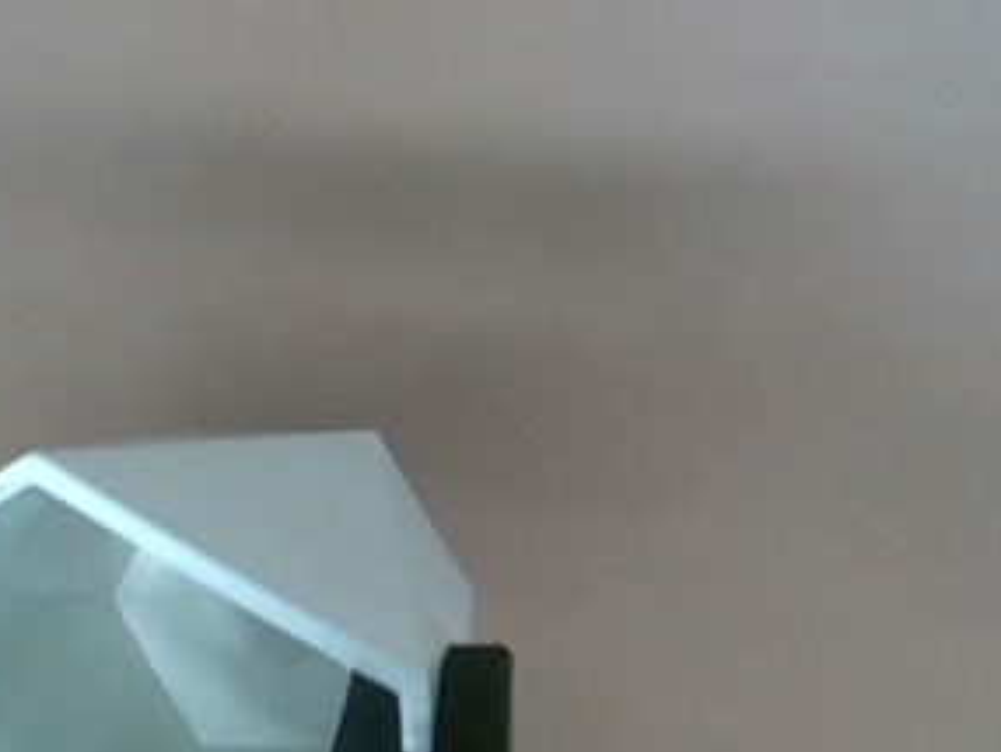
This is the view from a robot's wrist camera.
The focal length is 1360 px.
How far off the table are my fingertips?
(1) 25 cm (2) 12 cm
1
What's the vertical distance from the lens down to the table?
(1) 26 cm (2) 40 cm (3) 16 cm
2
